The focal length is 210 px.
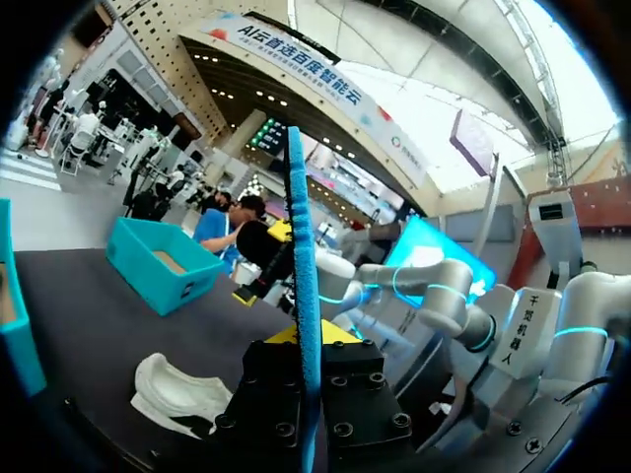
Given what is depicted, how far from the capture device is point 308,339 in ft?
0.218

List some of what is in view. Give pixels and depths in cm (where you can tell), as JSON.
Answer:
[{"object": "shoe", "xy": [177, 394], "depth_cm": 20.0}, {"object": "insole", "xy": [304, 276]}]

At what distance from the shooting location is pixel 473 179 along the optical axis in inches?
163.65

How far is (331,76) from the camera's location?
5.015 m

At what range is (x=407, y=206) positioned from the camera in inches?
263.54

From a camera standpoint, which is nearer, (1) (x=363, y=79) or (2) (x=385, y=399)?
(2) (x=385, y=399)

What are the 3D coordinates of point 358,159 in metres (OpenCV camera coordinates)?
(1.528, -2.816, 6.633)

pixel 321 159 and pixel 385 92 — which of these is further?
pixel 321 159

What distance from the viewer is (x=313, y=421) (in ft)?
0.210

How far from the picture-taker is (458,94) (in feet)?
10.566

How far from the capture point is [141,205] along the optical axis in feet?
3.820

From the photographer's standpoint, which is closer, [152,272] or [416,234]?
[152,272]

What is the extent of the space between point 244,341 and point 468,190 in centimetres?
585.8

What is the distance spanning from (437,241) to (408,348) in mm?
1610

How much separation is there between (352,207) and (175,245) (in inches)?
265.92

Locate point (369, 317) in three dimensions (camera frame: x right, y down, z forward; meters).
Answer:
(0.735, 1.009, 2.565)

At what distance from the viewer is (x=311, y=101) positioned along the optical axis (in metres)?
5.200

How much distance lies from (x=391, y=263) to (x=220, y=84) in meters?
8.556
